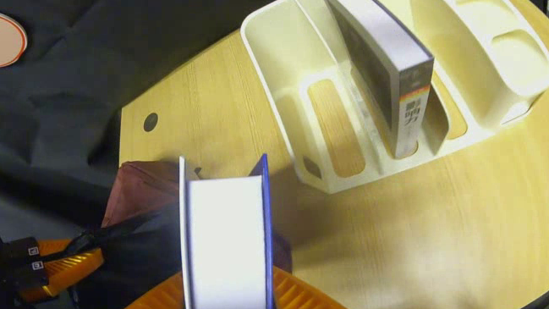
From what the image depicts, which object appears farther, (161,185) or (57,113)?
(57,113)

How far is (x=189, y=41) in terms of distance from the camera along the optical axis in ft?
1.712

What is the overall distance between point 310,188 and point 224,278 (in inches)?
12.98

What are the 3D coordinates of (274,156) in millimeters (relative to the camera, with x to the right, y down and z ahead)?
(0, 3, 463)

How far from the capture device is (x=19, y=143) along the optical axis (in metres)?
0.525

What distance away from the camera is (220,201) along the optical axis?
0.108m

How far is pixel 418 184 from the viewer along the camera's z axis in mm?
347

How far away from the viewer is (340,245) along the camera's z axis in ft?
1.233

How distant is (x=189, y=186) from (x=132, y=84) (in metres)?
0.640

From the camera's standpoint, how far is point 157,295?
99 millimetres

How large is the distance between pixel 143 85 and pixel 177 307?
2.254 ft

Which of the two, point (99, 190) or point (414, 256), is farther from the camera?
point (99, 190)

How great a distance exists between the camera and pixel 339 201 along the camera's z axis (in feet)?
1.295

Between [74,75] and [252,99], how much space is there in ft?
1.413

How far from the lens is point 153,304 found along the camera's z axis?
0.091 meters

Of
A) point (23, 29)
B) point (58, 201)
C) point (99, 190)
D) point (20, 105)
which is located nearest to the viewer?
point (23, 29)

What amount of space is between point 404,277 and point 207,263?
0.340 m

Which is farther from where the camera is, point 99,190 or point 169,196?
point 99,190

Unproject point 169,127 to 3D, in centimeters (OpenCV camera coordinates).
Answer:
(-24.3, -7.3, 59.8)

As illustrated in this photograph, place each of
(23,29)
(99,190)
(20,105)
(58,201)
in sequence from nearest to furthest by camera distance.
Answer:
(23,29) < (20,105) < (58,201) < (99,190)

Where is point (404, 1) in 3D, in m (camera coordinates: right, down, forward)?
(0.207, -0.246, 0.303)

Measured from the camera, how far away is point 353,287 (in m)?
0.347

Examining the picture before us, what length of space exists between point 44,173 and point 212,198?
813 mm
